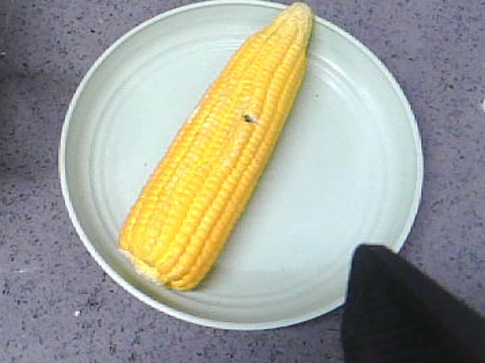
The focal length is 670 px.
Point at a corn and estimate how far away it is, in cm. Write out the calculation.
Location: (178, 226)
Opposite edges: (189, 120), (266, 162)
Span in pixels = √((266 - 189)² + (162 - 120)²) = 88 px
Physical span ≈ 4.5 cm
Depth = focal length × physical span / span in pixels = 670 × 4.5 / 88 = 34.3 cm
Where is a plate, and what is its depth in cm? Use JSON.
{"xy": [340, 184], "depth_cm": 37.1}
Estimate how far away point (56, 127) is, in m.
0.411
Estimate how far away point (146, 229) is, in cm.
32.8
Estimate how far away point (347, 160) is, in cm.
37.6
